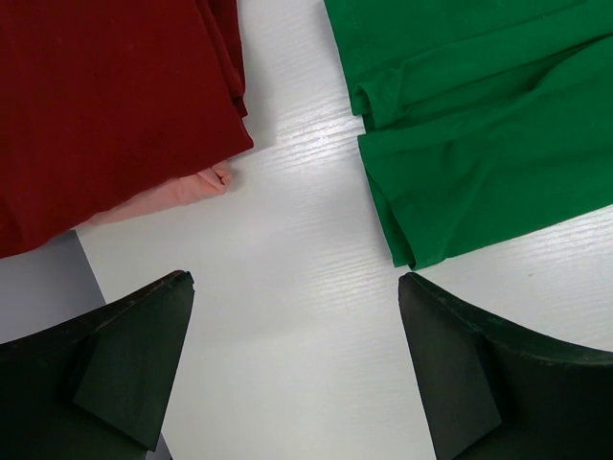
> The red cloth at pixel <118, 90> lands on which side, left or right, if the image is flipped top-to-bottom? Return JSON.
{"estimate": "left"}
> If this photo were placed immediately to the left of another photo, would the green cloth at pixel <482, 98> be closer to the join than to this photo's outer edge? Return JSON.
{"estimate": "yes"}
